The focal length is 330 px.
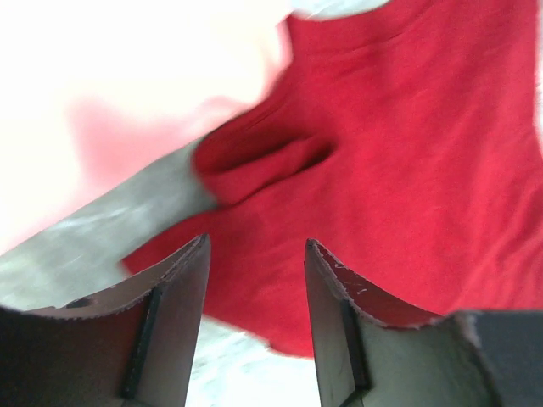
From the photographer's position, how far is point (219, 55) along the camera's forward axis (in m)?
0.15

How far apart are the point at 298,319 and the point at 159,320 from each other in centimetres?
17.7

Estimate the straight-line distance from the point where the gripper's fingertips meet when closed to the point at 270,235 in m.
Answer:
0.06

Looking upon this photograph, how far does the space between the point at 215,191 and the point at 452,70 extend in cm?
20.1

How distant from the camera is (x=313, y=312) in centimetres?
12.0

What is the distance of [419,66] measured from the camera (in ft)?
0.76

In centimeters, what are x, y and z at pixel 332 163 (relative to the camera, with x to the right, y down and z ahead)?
(3.9, -2.7, 20.8)

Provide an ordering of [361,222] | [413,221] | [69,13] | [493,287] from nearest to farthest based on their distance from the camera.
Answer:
1. [69,13]
2. [361,222]
3. [413,221]
4. [493,287]

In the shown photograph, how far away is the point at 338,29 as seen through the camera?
0.641 ft

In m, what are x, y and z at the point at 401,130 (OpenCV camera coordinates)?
(0.098, -0.057, 0.248)

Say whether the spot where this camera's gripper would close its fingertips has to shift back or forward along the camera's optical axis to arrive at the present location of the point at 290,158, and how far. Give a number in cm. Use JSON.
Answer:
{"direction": "forward", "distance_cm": 3.5}

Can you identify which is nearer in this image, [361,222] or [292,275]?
[292,275]

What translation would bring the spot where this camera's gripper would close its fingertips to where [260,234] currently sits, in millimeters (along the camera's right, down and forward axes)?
(0, 0, 56)

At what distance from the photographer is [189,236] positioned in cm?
19.8

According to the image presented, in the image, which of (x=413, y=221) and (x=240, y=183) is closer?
(x=240, y=183)

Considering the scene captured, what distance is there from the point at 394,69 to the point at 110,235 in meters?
0.21

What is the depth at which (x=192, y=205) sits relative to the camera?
197 millimetres

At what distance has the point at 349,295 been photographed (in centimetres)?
8.4

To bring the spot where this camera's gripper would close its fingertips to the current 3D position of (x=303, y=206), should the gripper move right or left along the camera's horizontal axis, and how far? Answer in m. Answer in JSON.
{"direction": "right", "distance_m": 0.027}

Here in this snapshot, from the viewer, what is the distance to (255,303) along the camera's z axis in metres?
0.23

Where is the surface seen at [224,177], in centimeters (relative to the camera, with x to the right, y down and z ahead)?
(-2.4, -1.5, 17.4)

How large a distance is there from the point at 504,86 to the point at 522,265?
0.29 metres

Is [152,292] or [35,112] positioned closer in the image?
[152,292]

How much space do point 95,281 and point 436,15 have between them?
275 mm

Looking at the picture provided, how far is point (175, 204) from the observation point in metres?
0.19

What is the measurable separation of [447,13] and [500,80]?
7.9cm

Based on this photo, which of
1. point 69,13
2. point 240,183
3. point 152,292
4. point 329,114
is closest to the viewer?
point 152,292
